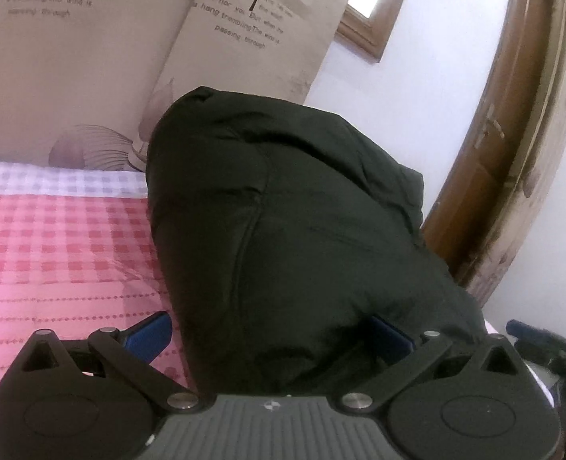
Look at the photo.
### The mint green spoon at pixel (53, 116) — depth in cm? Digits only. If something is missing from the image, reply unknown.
unknown

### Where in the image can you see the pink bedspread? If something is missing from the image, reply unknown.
(56, 257)

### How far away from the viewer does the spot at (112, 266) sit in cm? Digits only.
23.2

